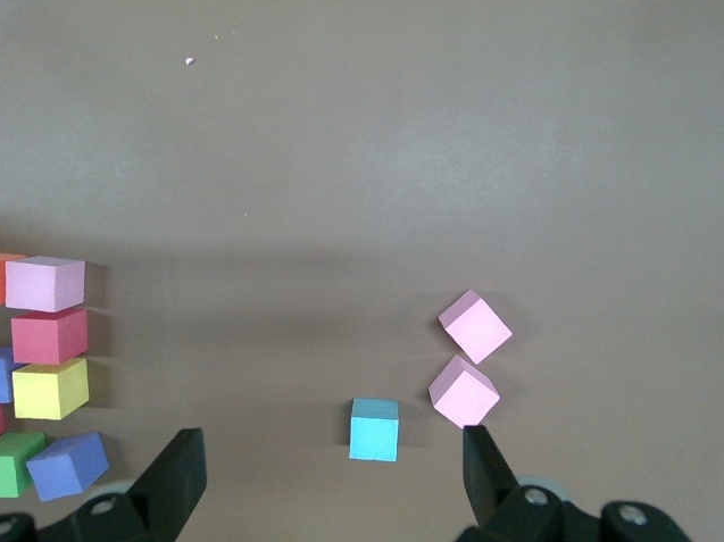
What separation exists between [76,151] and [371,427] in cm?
53.0

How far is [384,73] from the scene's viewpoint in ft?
1.813

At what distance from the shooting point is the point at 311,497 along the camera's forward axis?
641 mm

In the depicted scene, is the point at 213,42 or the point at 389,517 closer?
the point at 213,42

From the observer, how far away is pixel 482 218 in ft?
1.887

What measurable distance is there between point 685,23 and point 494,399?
20.40 inches

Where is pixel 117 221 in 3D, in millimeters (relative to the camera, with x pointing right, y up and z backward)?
(-329, 67, -590)

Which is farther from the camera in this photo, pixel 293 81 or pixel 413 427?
pixel 413 427

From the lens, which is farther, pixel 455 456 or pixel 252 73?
pixel 455 456

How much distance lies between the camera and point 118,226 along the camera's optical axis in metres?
0.591

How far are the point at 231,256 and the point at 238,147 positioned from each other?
14.3 centimetres

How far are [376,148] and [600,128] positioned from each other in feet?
0.938

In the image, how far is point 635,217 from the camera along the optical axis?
22.38 inches

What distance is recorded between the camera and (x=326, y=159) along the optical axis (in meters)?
0.570

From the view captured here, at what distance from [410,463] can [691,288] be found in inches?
17.74

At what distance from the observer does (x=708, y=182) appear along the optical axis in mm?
559

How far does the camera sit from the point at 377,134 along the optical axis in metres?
0.564

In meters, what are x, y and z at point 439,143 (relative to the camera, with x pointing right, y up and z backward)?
(0.099, 0.163, -0.563)

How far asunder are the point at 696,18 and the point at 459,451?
0.632 m

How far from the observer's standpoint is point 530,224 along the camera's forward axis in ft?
1.884

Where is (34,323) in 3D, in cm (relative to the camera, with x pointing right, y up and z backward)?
(-41.4, -6.6, -55.3)
